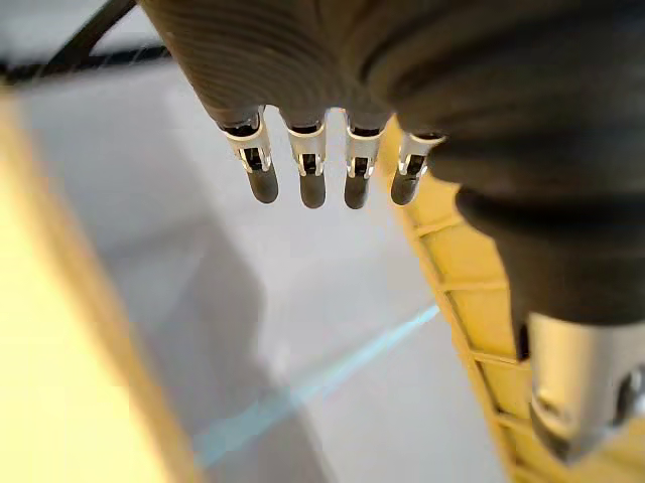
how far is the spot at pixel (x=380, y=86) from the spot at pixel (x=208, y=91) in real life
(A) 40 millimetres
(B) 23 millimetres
A
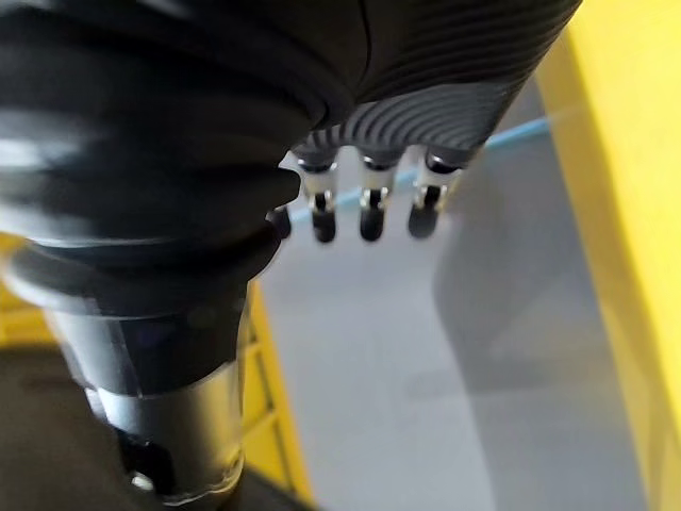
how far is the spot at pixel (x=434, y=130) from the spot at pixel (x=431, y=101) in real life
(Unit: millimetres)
14 millimetres
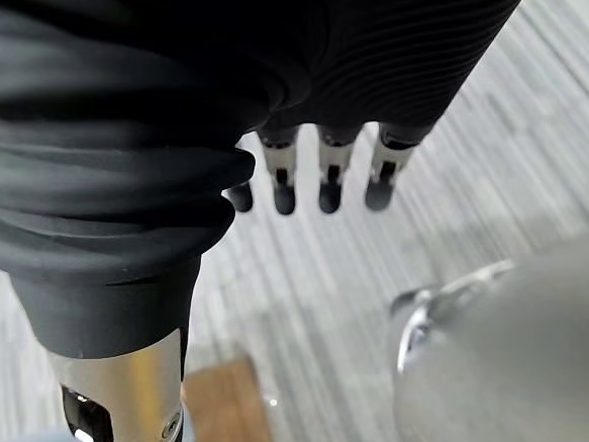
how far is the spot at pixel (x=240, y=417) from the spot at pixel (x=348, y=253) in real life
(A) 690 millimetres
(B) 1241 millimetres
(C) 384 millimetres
C
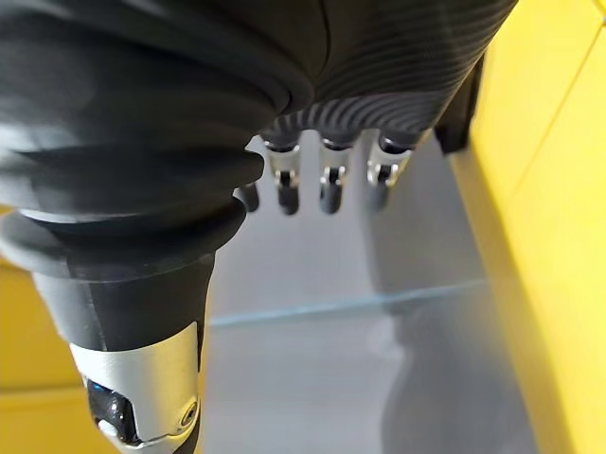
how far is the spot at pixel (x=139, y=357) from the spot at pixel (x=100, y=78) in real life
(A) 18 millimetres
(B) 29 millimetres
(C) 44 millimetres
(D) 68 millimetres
D
